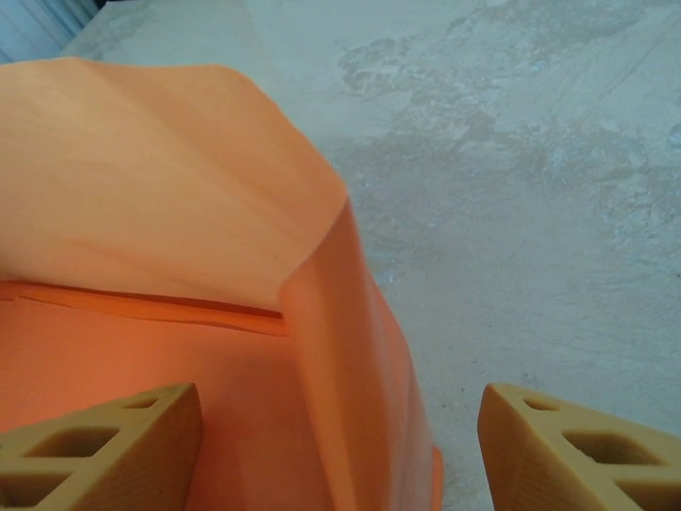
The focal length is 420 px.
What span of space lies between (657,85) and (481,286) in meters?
0.201

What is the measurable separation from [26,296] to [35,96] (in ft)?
0.271

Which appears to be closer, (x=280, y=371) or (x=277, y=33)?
(x=280, y=371)

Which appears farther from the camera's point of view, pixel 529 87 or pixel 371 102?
pixel 371 102

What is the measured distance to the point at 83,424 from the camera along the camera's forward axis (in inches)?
2.87

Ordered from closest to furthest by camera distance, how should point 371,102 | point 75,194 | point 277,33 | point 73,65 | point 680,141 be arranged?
point 73,65, point 75,194, point 680,141, point 371,102, point 277,33

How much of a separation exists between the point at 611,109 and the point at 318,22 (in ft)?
1.004

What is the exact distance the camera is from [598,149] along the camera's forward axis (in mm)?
280

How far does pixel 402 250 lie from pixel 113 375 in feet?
0.659

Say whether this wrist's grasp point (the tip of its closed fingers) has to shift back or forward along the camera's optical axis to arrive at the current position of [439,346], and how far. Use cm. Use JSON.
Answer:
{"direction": "forward", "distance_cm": 14.8}

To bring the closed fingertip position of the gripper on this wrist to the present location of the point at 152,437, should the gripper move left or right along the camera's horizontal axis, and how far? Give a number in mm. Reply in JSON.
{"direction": "left", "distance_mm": 33}

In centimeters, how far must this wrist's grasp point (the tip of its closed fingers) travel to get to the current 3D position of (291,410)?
1.2

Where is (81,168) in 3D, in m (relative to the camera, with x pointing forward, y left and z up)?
(0.093, 0.057, 0.019)

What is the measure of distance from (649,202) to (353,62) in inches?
10.82

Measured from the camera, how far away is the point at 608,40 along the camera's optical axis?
12.93 inches

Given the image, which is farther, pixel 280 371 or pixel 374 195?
pixel 374 195

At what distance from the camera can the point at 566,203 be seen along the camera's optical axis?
0.266 metres

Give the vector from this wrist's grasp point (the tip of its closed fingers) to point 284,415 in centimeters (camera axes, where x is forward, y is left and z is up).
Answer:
(0.1, 1.3, -0.3)

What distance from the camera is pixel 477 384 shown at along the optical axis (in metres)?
0.225

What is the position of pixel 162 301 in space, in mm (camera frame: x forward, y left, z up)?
(120, 50, -14)

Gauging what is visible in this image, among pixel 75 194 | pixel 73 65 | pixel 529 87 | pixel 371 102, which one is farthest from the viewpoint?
pixel 371 102

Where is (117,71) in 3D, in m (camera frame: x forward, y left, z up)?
(0.076, 0.040, 0.033)

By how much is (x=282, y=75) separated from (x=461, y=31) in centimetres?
17.5

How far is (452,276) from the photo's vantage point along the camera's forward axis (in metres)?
0.262

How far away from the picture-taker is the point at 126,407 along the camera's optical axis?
0.261ft

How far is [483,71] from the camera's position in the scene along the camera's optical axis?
13.67 inches

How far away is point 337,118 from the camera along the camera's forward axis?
365 millimetres
